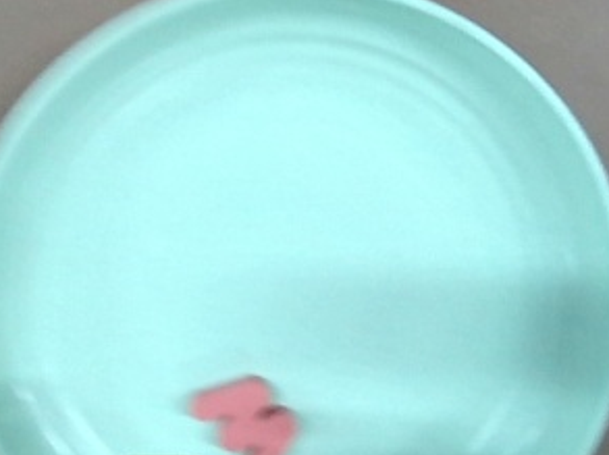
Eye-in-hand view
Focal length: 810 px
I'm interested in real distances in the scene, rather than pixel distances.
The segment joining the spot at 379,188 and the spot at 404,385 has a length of 6.5cm.
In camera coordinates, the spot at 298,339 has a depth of 25.7cm.
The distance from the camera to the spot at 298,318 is 25.6cm.
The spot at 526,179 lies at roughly 24.5cm from the camera.
